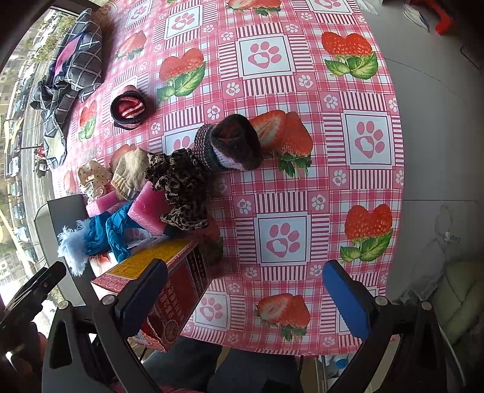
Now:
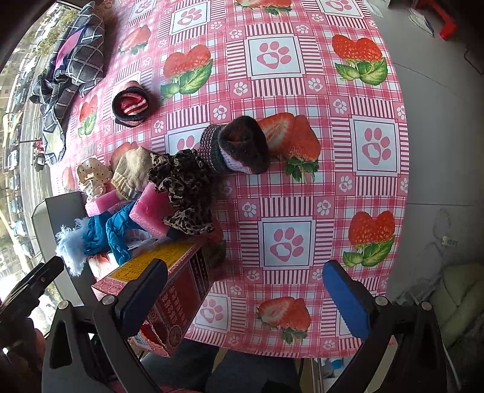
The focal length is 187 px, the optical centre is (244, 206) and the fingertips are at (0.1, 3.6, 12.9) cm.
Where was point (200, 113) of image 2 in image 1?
[194, 114]
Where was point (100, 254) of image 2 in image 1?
[101, 253]
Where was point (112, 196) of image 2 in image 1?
[112, 196]
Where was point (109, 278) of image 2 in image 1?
[107, 274]
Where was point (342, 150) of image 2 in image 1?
[335, 144]
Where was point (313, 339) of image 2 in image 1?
[313, 336]
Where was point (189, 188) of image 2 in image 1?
[184, 186]
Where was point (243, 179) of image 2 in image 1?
[238, 176]
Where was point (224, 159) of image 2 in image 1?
[216, 156]
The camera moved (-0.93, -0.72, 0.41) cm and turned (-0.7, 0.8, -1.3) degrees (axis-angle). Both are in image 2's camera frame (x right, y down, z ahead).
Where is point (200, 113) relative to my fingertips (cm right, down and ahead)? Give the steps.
Same point in image 1: (194, 114)
Lens distortion: too large to triangulate
Depth: about 21.6 cm
Right of the camera: about -5.7 cm
Down from the camera: about -12.1 cm
Offset = (right, down, depth) - fingertips = (-5.7, -12.1, 21.6) - (0.1, 3.6, 12.9) = (-5.8, -15.7, 8.7) cm
Would closing now pinch that exact spot? no
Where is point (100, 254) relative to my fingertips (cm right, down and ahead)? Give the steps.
Same point in image 1: (101, 253)
Lens distortion: too large to triangulate
Depth: about 23.6 cm
Right of the camera: about -23.9 cm
Down from the camera: about 7.9 cm
Offset = (right, down, depth) - fingertips = (-23.9, 7.9, 23.6) - (0.1, 3.6, 12.9) = (-24.0, 4.3, 10.7) cm
Would closing now pinch that exact spot? no
